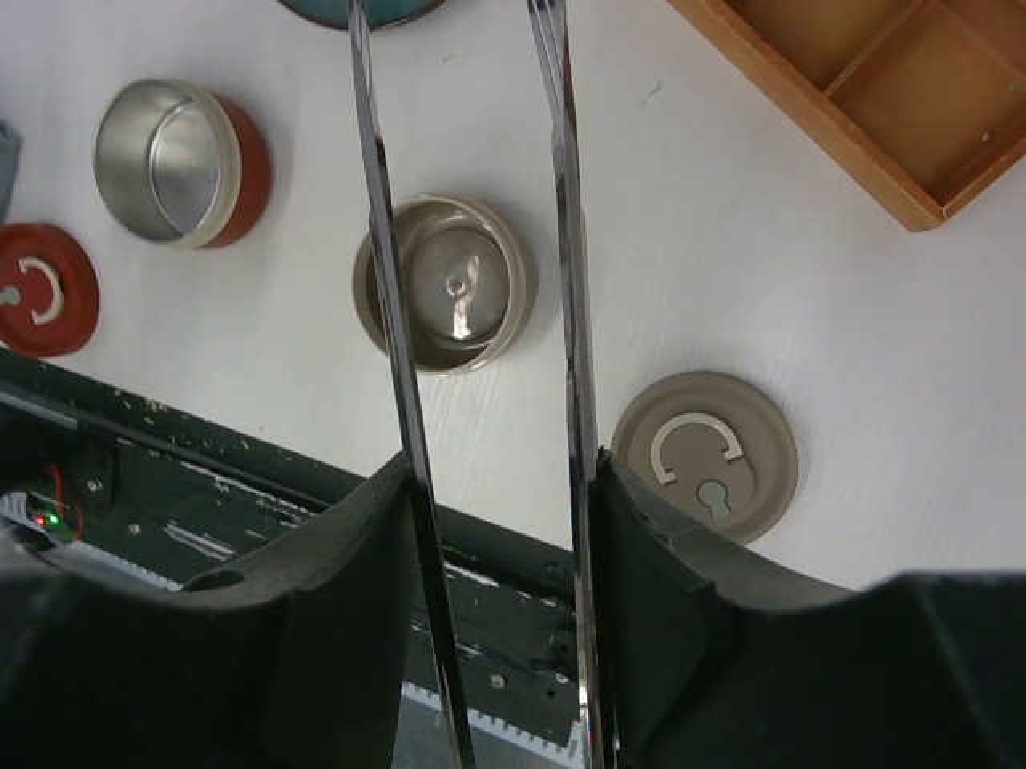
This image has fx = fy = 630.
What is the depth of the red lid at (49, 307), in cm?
53.8
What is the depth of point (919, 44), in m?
0.33
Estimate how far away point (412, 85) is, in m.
0.42
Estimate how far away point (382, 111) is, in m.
0.43
